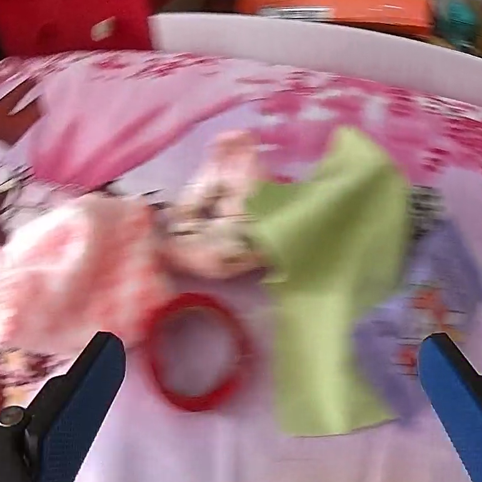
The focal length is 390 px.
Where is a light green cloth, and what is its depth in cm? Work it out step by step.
Pixel: (331, 234)
Edge pixels: (269, 288), (400, 274)
Span in the image = √((400 − 269)² + (288 − 274)²) = 132 px
Actual span ≈ 6.7 cm
Distance from the camera = focal length × actual span / span in the image = 390 × 6.7 / 132 = 19.8 cm
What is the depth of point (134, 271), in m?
0.183
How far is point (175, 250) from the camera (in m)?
0.202
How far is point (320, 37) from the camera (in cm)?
35.5
